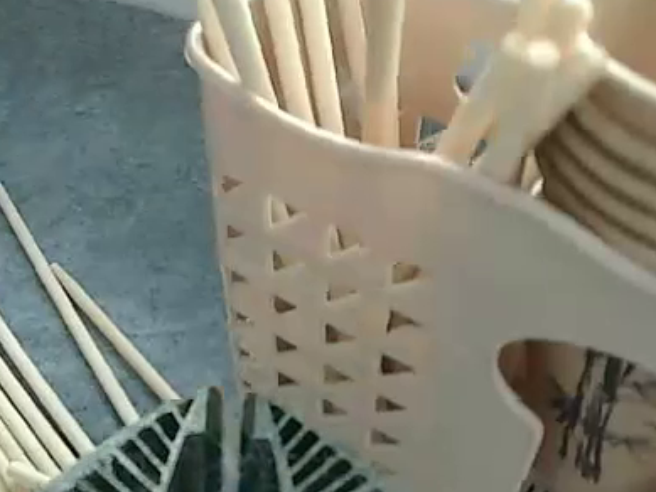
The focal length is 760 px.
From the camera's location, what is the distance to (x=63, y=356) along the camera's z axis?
0.942ft

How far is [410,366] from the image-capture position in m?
0.168

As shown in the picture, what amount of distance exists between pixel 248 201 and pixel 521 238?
6.6cm

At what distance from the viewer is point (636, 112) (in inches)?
4.16

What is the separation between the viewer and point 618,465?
152 millimetres

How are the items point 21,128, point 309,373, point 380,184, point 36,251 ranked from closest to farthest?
point 380,184 → point 309,373 → point 36,251 → point 21,128

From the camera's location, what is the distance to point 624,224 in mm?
114

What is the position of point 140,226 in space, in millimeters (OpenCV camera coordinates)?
(-86, -9, 345)

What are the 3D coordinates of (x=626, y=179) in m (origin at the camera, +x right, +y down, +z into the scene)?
(0.042, -0.009, 0.111)

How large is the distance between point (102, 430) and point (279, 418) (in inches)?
6.44

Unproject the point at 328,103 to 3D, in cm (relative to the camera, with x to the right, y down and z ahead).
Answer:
(0.0, -3.3, 17.6)

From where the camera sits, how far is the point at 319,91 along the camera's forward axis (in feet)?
0.575

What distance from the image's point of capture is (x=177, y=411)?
0.123 m

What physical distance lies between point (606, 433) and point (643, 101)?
71 mm

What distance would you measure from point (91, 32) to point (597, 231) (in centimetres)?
42.5

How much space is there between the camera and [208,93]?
6.09 inches

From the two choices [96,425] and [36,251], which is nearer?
[96,425]

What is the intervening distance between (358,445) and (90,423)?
11.1cm

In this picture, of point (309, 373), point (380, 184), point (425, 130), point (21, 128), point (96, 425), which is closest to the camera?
point (380, 184)

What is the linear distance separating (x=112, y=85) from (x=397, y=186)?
13.31 inches

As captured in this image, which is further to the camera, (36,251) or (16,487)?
(36,251)

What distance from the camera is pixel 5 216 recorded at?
345 mm
